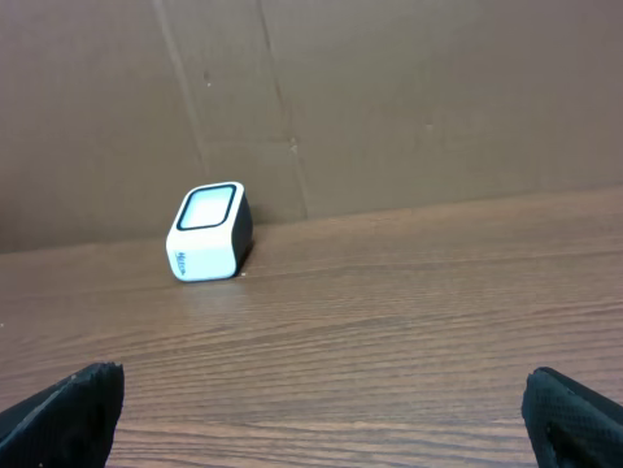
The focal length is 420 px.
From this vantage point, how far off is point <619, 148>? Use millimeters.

523

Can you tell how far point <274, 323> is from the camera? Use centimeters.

43.1

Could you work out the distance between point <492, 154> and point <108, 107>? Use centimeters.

56.3

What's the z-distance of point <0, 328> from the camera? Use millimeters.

543

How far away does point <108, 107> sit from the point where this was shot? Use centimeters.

64.2

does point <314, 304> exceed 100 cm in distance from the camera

no

